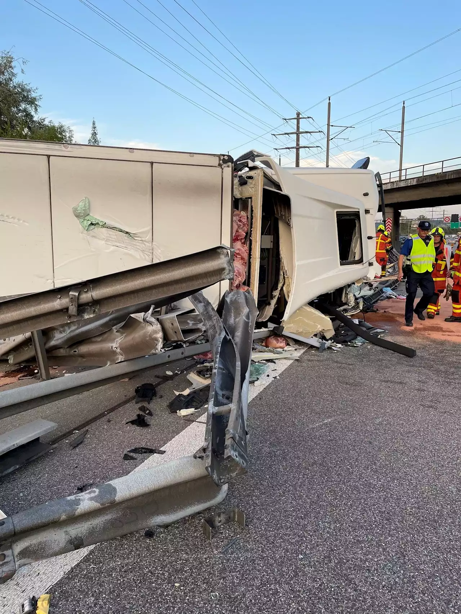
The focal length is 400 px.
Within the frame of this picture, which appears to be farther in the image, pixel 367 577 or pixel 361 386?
pixel 361 386

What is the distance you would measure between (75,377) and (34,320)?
130cm

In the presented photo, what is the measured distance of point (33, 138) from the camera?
2262 cm

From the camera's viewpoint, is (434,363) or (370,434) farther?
(434,363)

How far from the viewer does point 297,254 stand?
533 cm

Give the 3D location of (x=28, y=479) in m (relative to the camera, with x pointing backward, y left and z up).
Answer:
(-2.56, 1.29, -1.10)

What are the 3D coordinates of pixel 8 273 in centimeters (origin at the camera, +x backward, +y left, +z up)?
(-368, 203, 31)

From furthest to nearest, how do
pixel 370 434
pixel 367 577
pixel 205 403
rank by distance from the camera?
pixel 205 403
pixel 370 434
pixel 367 577

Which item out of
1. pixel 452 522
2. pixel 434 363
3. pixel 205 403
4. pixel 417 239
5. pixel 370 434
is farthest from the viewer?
pixel 417 239

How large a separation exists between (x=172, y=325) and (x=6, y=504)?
5.17 ft

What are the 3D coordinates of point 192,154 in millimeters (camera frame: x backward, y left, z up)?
(-4156, 393, 1578)

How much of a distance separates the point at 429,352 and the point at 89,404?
4.85 m

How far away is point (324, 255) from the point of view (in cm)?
601

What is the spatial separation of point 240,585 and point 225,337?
1.27 m

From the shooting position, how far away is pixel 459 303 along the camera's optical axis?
8.37 metres

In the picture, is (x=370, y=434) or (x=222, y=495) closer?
(x=222, y=495)

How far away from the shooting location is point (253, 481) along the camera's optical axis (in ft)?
8.39

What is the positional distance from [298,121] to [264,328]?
33.9 meters

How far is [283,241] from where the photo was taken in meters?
5.48

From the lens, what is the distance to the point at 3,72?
23.6m

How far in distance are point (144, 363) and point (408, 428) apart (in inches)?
91.3

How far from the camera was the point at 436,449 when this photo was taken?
3.04 m

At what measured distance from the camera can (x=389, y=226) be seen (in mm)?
23781
